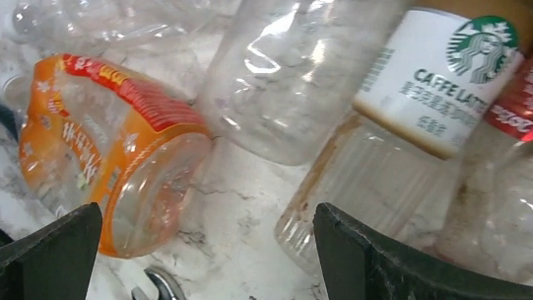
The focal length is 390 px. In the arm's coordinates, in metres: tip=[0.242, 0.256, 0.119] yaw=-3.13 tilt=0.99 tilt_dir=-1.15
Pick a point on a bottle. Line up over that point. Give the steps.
Bottle: pixel (450, 57)
Going straight down, the gripper lands at: (302, 193)
Offset right in the picture ≈ 0.083 m
Offset up in the picture ≈ 0.058 m
Picture right, in the arm's axes = (cos(yaw), sin(yaw)) = (cos(-3.13), sin(-3.13)) = (-1.000, -0.012)
Picture up, in the arm's axes = (-sin(yaw), cos(yaw)) = (0.012, -1.000)
Move = offset right · picture right + offset up · picture up = 0.083 · (-1.000, -0.012) + 0.058 · (0.012, -1.000) = (-0.082, -0.059) m
Target = tip + move = (0.242, 0.256) + (-0.082, -0.059) = (0.160, 0.197) m
Length of the move = √((-0.082)² + (-0.059)²) = 0.101 m
Lined up before moving (within 0.02 m)? 0.101 ≥ 0.02, so no
